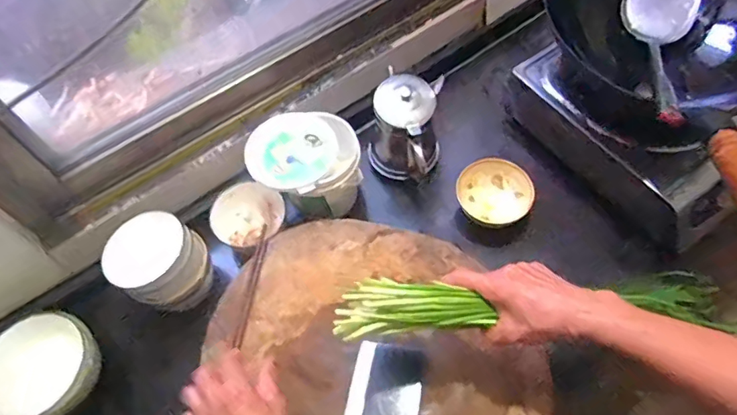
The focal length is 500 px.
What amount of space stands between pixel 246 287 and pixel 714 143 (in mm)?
567

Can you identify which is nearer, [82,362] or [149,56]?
[82,362]

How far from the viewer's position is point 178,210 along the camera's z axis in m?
0.703

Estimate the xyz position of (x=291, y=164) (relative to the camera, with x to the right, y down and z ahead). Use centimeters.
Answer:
(-10.5, -5.8, 70.1)

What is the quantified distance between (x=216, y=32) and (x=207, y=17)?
0.449 ft

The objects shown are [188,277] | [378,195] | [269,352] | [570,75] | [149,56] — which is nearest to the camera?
[269,352]

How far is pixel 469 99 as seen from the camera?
967 mm

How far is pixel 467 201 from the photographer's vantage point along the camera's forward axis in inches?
30.73

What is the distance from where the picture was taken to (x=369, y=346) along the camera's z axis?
23.90 inches

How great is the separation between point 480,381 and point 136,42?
0.844m

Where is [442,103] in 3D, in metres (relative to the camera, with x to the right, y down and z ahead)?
(0.148, -0.202, 0.981)

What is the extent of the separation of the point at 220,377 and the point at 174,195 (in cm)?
29.7

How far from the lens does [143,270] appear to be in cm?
64.4

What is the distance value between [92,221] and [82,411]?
240mm

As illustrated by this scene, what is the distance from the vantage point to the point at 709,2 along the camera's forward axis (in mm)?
729

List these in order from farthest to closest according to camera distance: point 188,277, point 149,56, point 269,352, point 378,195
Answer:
point 149,56 > point 378,195 > point 188,277 > point 269,352

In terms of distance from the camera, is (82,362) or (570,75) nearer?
(82,362)

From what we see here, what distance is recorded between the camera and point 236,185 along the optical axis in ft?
2.441

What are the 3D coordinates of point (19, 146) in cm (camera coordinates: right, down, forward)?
(-39.8, -6.9, 59.9)

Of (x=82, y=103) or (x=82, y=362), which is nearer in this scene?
(x=82, y=362)

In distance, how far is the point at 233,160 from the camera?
0.742 m

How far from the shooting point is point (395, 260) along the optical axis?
67.4 centimetres

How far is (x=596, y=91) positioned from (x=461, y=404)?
0.500 meters
